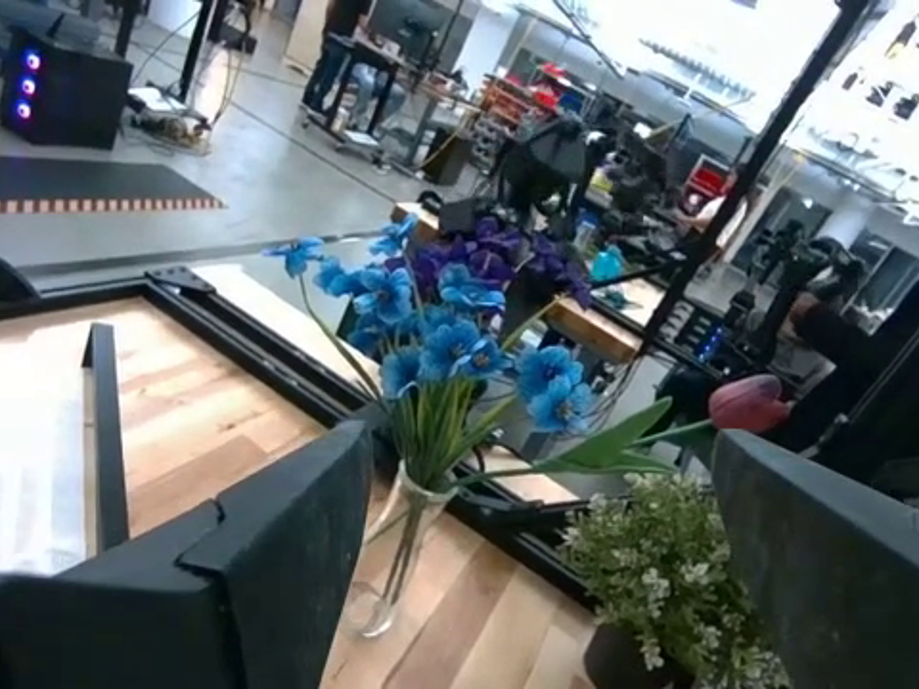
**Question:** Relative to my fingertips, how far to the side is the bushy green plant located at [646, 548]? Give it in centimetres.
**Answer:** Right 10.8 cm

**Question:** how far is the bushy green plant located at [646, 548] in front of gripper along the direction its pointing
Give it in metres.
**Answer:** 0.309 m

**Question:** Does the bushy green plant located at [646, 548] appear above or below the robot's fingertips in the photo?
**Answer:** Below

